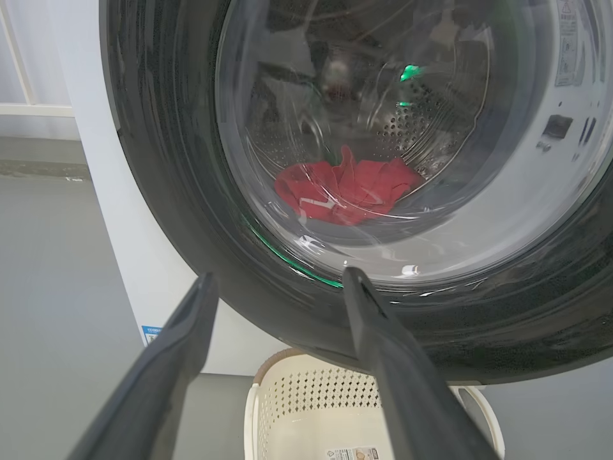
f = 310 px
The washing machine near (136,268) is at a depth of 37.0 cm.
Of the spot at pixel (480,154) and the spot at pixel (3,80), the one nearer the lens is the spot at pixel (480,154).
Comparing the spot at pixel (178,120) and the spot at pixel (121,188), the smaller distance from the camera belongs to the spot at pixel (178,120).
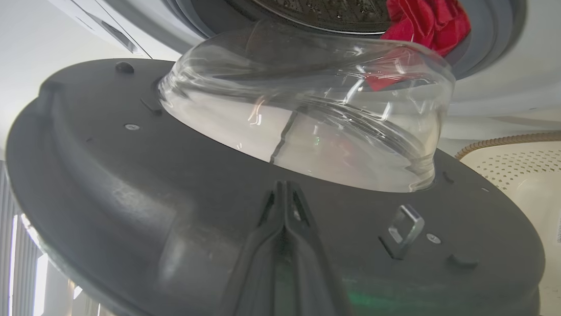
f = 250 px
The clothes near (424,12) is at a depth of 25.8 cm.
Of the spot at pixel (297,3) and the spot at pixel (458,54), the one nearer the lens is the spot at pixel (458,54).
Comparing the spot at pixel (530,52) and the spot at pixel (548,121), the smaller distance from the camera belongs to the spot at pixel (530,52).
